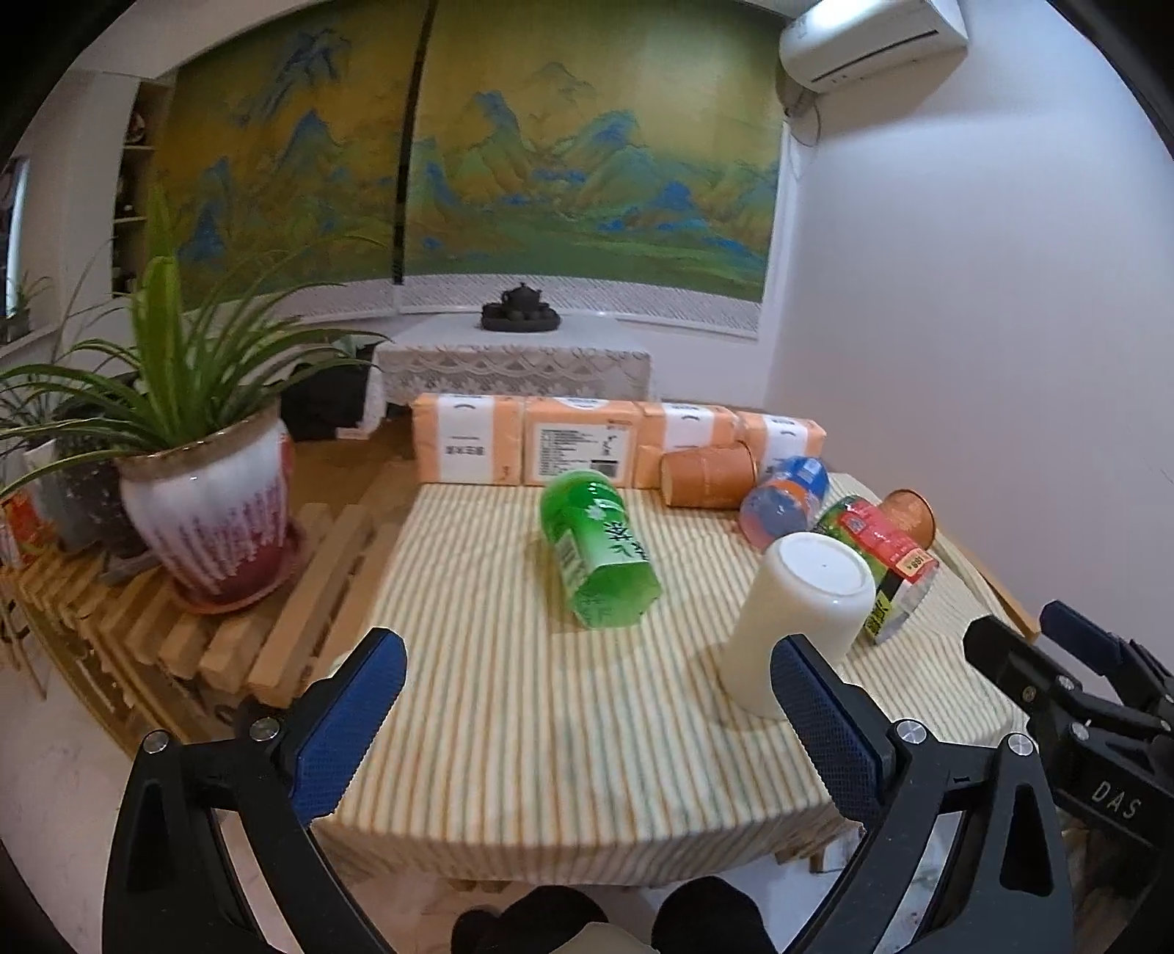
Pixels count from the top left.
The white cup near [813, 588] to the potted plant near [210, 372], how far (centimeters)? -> 42.8 centimeters.
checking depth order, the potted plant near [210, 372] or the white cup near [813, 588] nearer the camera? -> The white cup.
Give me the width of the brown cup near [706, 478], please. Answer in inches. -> 2.4 inches.
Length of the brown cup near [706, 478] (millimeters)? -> 97 millimeters.
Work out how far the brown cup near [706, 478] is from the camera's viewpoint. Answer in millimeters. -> 427 millimeters.
